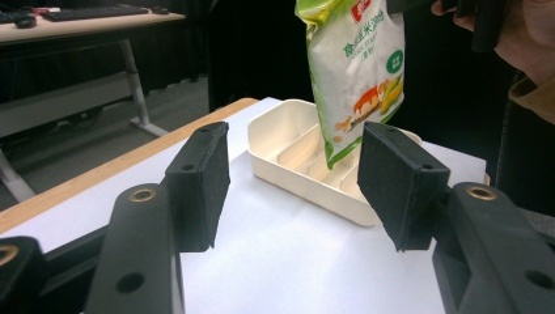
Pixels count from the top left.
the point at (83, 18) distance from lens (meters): 1.203
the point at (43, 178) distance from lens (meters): 1.493
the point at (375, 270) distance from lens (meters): 0.335
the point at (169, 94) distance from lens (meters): 2.503
